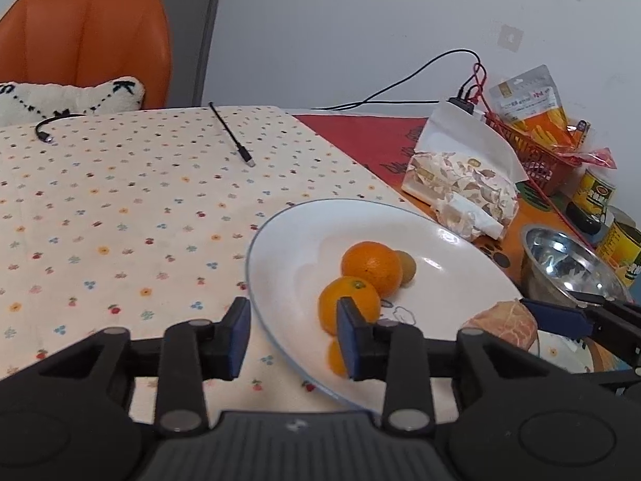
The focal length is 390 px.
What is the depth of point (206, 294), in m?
0.252
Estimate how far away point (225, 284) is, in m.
0.264
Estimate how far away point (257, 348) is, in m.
0.224
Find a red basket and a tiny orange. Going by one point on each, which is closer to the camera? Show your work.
Red basket: pixel (542, 165), depth ≈ 61.8 cm
Tiny orange: pixel (371, 262), depth ≈ 25.3 cm
Depths: 25.3 < 61.8
Closer to the camera: tiny orange
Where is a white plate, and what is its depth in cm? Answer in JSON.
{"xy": [295, 252], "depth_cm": 27.8}
